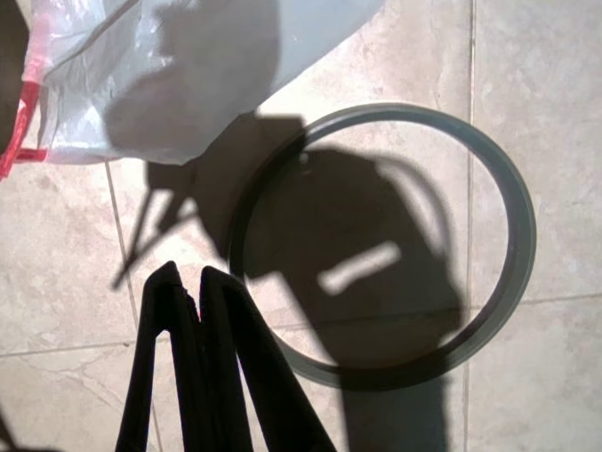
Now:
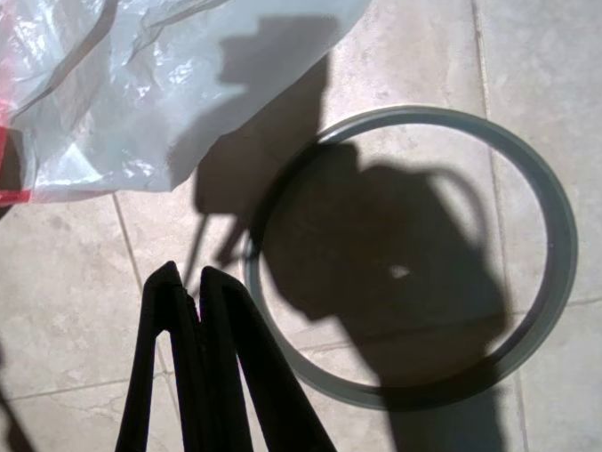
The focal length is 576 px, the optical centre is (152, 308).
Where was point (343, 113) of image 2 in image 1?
[340, 104]
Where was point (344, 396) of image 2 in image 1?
[309, 374]
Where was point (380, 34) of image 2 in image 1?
[382, 31]
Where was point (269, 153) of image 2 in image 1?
[265, 135]
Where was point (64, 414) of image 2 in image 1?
[33, 375]
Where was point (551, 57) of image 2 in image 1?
[534, 73]
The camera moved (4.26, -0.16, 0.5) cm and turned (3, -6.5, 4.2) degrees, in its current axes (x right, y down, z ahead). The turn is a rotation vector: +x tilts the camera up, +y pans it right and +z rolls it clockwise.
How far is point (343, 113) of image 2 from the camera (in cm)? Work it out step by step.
Match in image 1: (340, 104)
Lens distortion: small
With the camera's turn undone = (340, 104) rotated by (-3, 6.5, -4.2) degrees = (396, 114)
Parallax in x = 396 − 343 = 53 px
Pixels from centre = 396 − 152 = 244 px
Depth = (focal length × move right − pixels from centre × move ahead) ÷ parallax = (576 × 4.26 − 244 × 0.5) ÷ 53 = (2453.76 − 122) ÷ 53 = 2331.76 ÷ 53 = 44.0 cm
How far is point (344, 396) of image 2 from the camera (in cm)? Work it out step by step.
Match in image 1: (309, 374)
Lens distortion: small
With the camera's turn undone = (309, 374) rotated by (-3, 6.5, -4.2) degrees = (389, 393)
Parallax in x = 389 − 344 = 45 px
Pixels from centre = 389 − 152 = 237 px
Depth = (focal length × move right − pixels from centre × move ahead) ÷ parallax = (576 × 4.26 − 237 × 0.5) ÷ 45 = (2453.76 − 118.5) ÷ 45 = 2335.26 ÷ 45 = 51.9 cm
